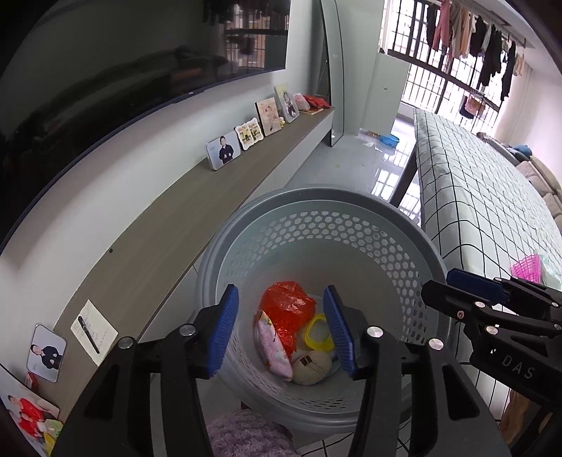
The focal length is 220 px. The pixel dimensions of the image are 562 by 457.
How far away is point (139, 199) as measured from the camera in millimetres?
630

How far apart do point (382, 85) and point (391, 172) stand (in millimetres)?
916

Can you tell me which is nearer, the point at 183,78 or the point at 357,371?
the point at 357,371

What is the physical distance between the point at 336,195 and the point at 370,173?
60.06 inches

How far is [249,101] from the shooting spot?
0.952m

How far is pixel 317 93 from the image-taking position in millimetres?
1579

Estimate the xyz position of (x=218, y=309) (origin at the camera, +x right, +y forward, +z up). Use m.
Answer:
(-0.029, 0.092, -0.034)

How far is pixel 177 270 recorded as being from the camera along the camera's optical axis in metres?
0.534

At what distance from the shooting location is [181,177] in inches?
30.91

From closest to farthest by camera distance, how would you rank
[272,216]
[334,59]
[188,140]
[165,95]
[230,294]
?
1. [230,294]
2. [272,216]
3. [165,95]
4. [188,140]
5. [334,59]

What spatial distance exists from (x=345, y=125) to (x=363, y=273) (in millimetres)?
2140

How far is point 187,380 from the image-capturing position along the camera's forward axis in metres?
0.050

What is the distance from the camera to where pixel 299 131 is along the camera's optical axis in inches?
43.90

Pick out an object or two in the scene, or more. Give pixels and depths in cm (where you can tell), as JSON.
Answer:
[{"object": "beige round plush", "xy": [310, 367], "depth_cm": 30.6}, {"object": "long brown shelf", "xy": [176, 239], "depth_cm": 59.5}, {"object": "grey perforated basket", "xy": [315, 192], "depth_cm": 25.9}, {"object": "checked sheet", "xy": [474, 196]}, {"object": "yellow ring", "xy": [310, 334]}, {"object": "red plastic bag", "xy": [286, 306], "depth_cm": 34.2}]

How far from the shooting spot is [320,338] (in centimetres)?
36.7

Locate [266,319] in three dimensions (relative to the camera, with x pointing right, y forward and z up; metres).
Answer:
(-0.023, 0.336, -0.140)

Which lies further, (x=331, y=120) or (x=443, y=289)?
(x=331, y=120)

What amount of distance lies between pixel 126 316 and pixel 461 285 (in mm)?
655
